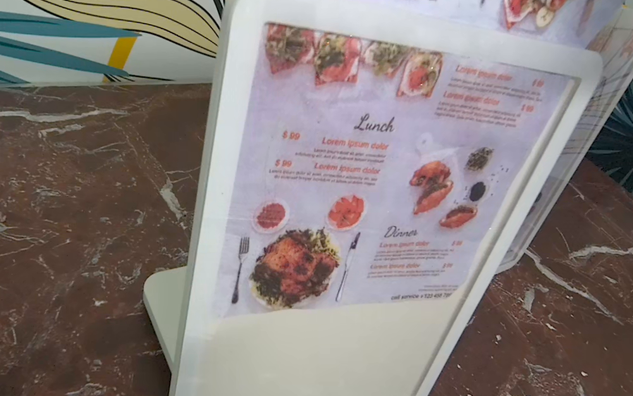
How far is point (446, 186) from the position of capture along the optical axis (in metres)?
0.19

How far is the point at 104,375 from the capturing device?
233 mm

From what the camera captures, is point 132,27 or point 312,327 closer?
point 312,327

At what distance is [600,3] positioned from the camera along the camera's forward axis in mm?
177

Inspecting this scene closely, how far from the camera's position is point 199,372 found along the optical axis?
0.644ft

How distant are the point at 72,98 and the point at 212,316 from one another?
306mm

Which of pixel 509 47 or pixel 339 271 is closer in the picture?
pixel 509 47

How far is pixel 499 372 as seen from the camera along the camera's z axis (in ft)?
1.15

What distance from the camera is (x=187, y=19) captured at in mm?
457

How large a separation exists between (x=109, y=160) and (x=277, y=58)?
0.27m

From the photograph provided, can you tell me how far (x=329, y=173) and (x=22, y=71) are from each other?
0.39 m

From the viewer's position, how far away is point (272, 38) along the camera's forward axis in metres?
0.14

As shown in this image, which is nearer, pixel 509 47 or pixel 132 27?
pixel 509 47

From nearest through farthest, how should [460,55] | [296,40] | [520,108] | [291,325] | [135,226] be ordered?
[296,40] < [460,55] < [520,108] < [291,325] < [135,226]

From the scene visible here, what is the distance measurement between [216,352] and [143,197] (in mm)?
181

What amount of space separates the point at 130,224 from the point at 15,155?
11.1cm

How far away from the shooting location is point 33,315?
23.8 centimetres

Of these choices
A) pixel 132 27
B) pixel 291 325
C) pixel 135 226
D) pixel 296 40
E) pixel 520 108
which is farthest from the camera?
pixel 132 27

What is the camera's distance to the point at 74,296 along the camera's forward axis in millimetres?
256

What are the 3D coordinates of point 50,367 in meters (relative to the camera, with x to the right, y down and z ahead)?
(-0.152, 0.091, 0.224)

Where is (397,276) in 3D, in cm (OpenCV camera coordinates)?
(3.7, 3.5, 21.2)

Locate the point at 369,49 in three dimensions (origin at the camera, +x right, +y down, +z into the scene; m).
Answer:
(0.017, -0.047, 0.149)

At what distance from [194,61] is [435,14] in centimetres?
40.2
